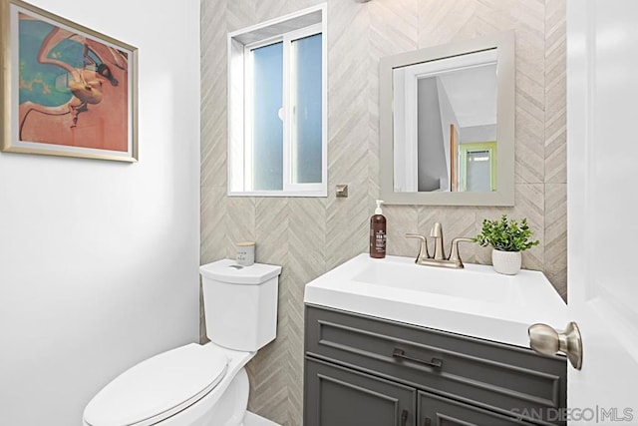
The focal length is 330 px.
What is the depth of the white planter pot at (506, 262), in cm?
110.9
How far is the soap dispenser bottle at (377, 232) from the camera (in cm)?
136.4
